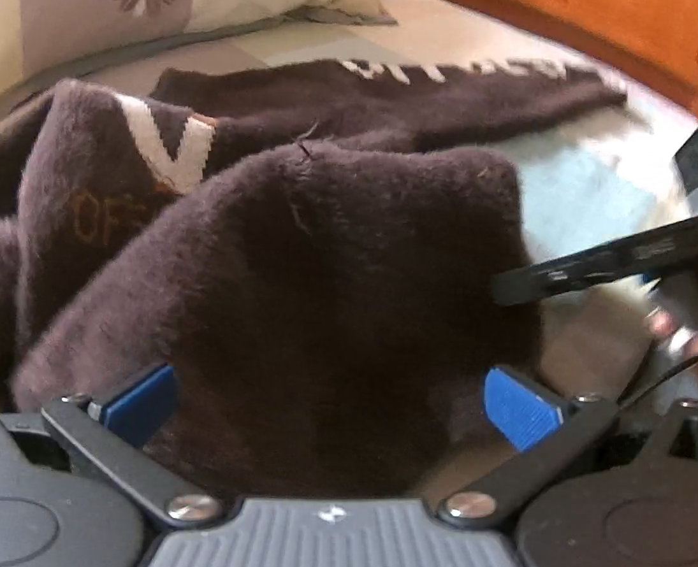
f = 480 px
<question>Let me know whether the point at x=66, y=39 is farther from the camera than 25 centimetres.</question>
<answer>yes</answer>
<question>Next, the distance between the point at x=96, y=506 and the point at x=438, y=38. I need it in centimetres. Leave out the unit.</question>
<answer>73.9</answer>
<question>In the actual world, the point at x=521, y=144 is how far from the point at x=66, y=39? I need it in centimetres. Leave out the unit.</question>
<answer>55.8</answer>
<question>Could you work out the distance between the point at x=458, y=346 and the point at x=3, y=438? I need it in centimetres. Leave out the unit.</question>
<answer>22.5</answer>
